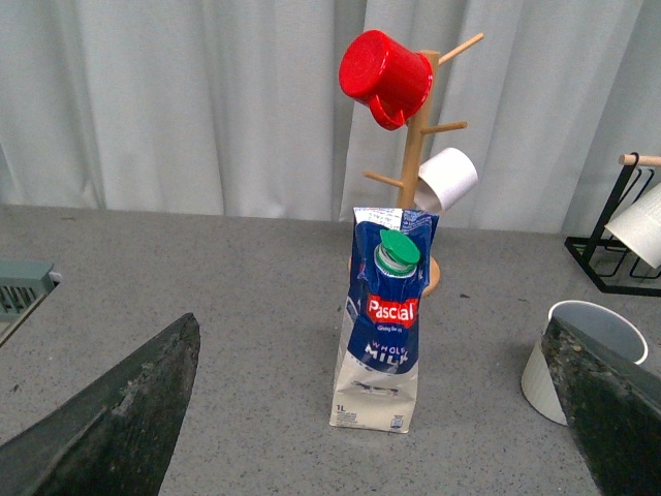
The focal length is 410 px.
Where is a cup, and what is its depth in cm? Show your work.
Location: (384, 76)
Edges: (351, 44), (419, 106)
Size in the image = √((419 - 351)² + (106 - 44)²) = 92 px
Physical size ≈ 9.1 cm
Distance from the camera = focal length · physical size / size in the image = 410 · 9.1 / 92 = 40.6 cm
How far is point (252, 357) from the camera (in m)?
0.45
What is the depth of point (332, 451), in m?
0.37
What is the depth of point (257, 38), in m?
0.56
